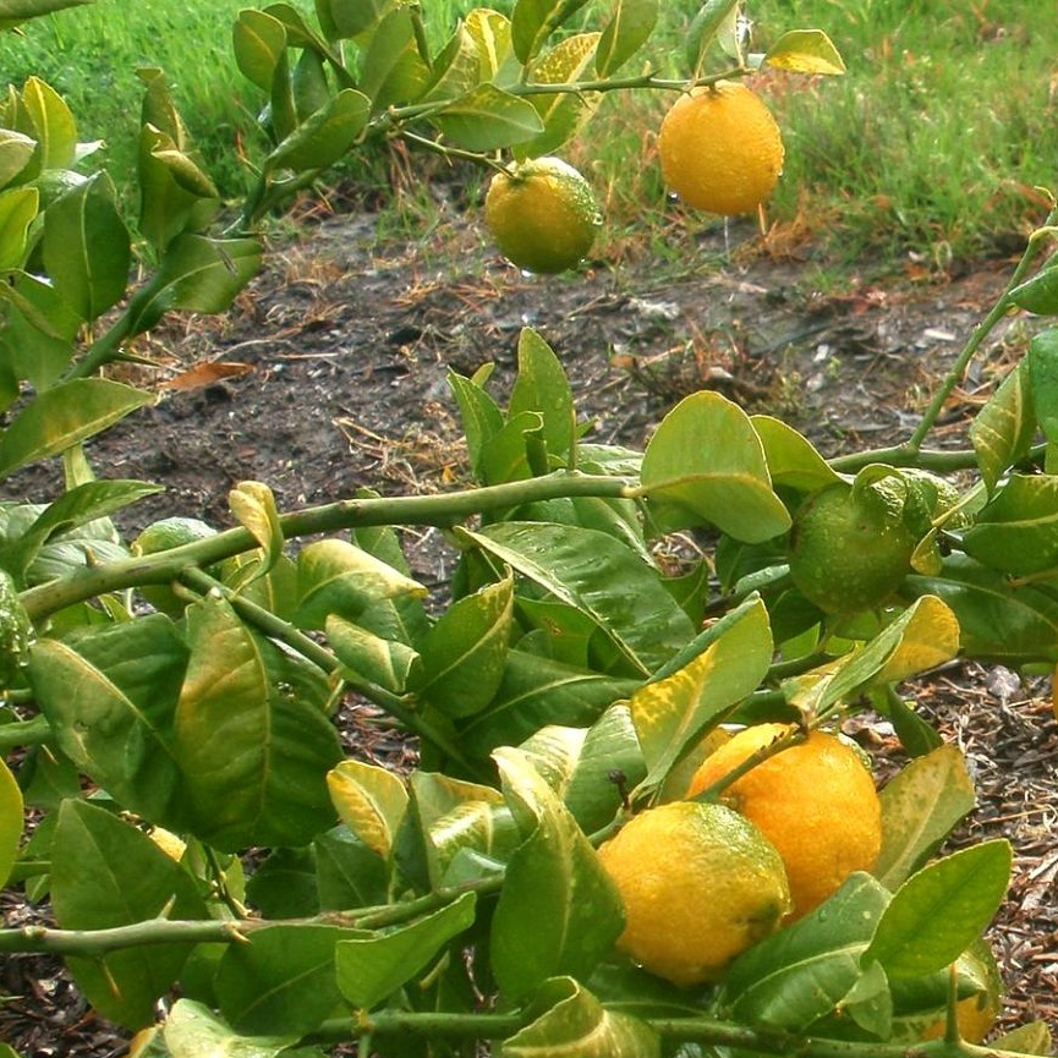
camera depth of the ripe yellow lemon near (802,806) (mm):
863
